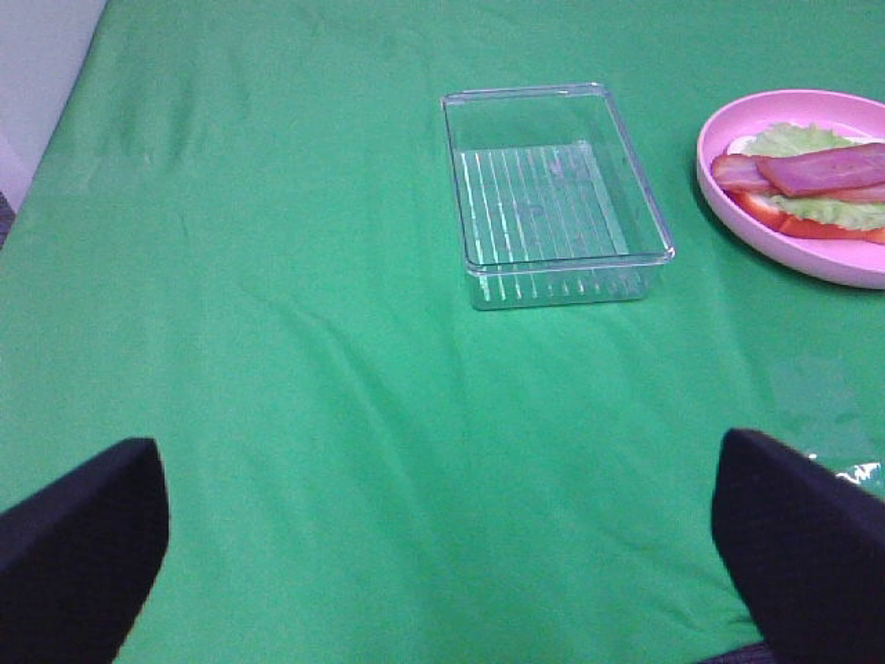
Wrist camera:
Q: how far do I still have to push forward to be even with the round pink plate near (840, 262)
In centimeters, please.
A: ~32 centimeters
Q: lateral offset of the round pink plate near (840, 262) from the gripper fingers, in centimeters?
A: right 26 centimeters
